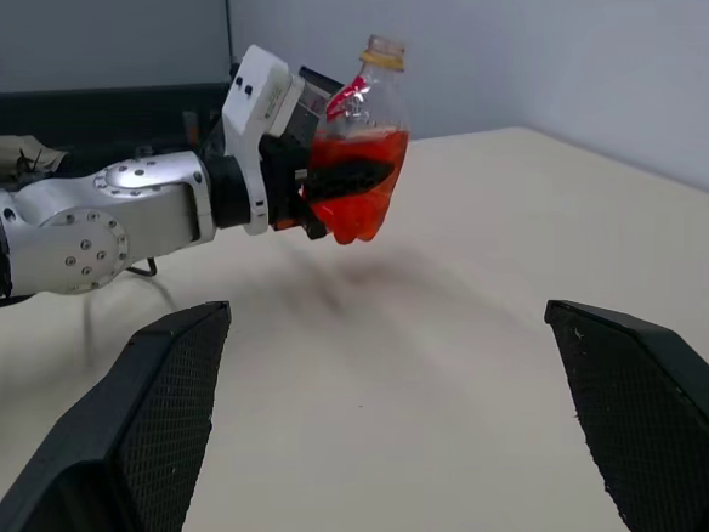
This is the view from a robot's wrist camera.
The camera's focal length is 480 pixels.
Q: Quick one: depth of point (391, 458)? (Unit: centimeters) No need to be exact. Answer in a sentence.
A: Seen from the camera, point (391, 458) lies at a depth of 26 cm.
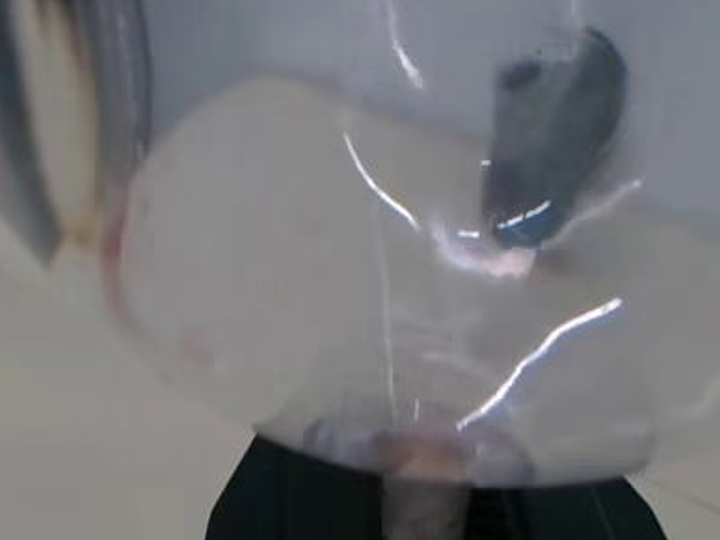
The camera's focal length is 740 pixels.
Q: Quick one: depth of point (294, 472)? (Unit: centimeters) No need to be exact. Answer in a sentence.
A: Seen from the camera, point (294, 472) lies at a depth of 7 cm.
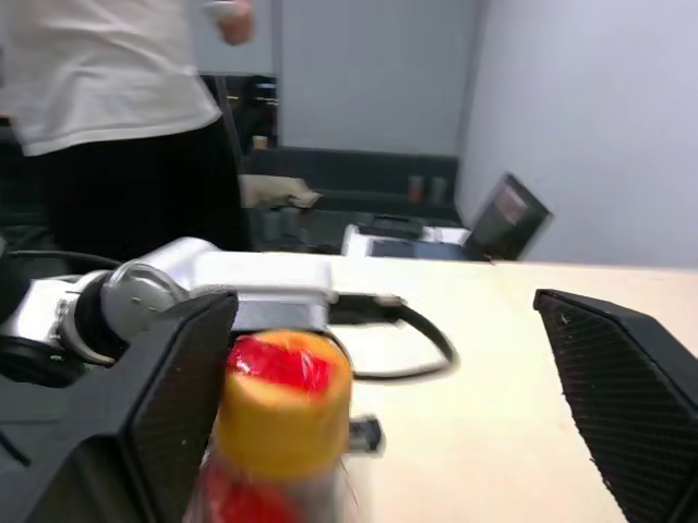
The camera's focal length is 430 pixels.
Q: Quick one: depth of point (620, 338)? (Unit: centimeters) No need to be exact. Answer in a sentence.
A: Seen from the camera, point (620, 338) lies at a depth of 7 cm.
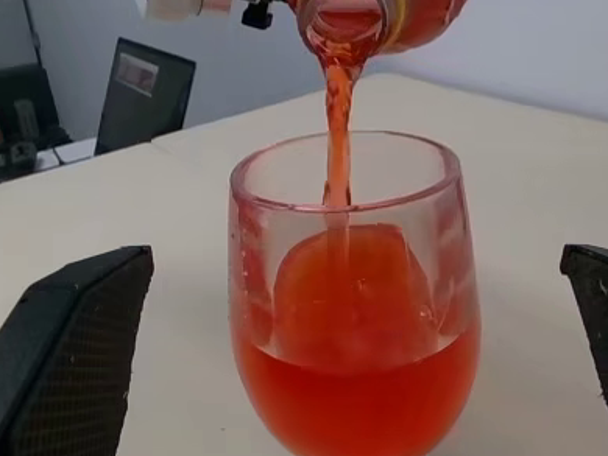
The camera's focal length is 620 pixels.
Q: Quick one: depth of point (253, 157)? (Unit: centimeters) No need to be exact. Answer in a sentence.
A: Seen from the camera, point (253, 157) lies at a depth of 17 cm.
